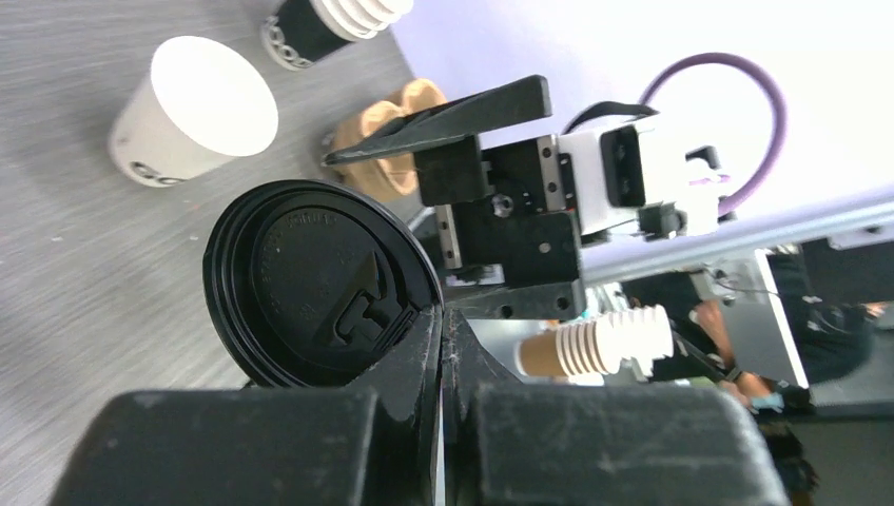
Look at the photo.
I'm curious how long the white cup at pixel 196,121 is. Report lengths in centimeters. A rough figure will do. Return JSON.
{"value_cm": 12}

